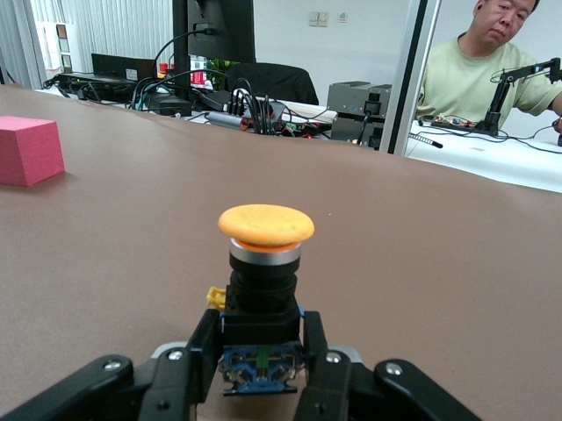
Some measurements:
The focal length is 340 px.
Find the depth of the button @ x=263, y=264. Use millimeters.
About 126 millimeters
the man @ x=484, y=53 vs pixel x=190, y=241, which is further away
The man @ x=484, y=53
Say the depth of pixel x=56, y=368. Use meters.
About 0.163 meters
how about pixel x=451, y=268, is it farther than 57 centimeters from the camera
No
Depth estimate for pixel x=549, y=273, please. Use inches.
About 11.4 inches
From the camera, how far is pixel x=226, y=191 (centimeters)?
About 39.6 centimeters
